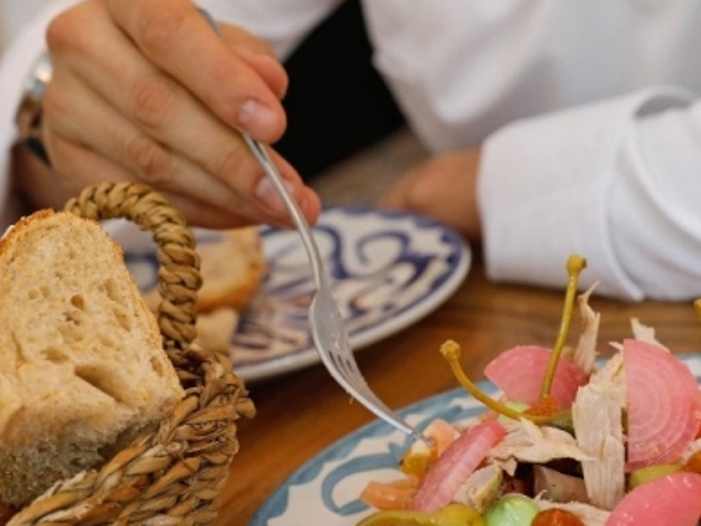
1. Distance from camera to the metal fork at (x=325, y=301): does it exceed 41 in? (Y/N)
N
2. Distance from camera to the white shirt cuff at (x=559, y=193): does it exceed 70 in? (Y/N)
N
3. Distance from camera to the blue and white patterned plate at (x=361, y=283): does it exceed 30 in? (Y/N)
Y
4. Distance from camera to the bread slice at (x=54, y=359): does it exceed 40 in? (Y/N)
N
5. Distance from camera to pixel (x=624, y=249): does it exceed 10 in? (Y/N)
Y
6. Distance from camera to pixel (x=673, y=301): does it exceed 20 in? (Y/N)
Y
